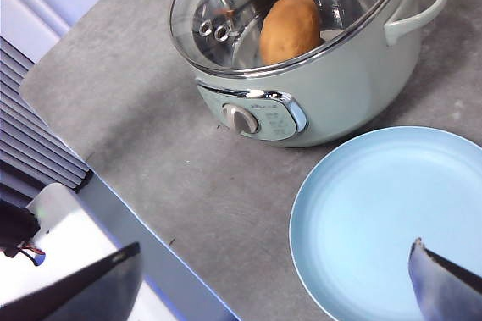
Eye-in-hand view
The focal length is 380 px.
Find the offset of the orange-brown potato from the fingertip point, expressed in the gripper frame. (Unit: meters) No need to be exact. 0.01 m right / 0.07 m up / 0.29 m forward
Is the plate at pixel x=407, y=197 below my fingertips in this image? no
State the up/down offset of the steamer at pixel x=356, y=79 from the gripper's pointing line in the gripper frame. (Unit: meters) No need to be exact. 0.03 m up
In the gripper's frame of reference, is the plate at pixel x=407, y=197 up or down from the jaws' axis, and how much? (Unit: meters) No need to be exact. 0.08 m down
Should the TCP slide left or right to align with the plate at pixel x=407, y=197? right
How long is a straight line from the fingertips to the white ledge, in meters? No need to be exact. 0.42 m
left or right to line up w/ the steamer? right
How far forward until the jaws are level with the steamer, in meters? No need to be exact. 0.23 m
